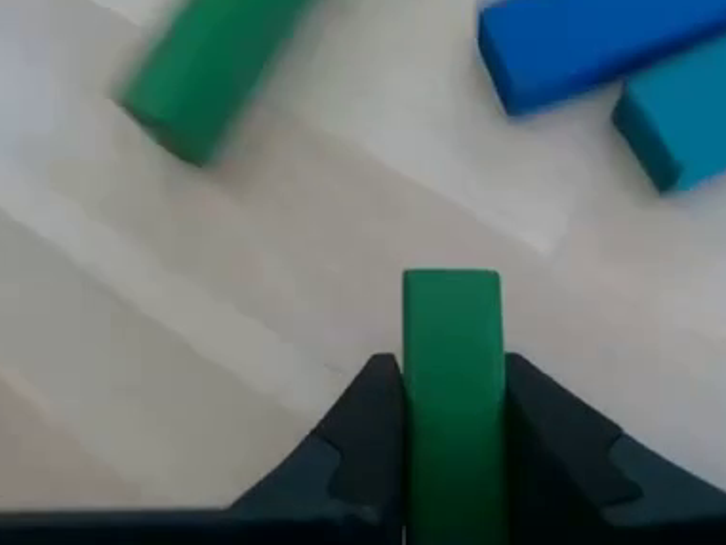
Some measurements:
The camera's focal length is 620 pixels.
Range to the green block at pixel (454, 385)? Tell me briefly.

Estimated at 91 mm.

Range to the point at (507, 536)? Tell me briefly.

Estimated at 84 mm.

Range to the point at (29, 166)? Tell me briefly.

Estimated at 164 mm.

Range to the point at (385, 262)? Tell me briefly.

Estimated at 142 mm.

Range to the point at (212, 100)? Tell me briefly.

Estimated at 146 mm.

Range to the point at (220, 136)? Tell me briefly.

Estimated at 153 mm.

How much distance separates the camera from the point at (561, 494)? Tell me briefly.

I'd estimate 68 mm.

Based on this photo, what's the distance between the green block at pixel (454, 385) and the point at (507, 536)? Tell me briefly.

Around 22 mm.

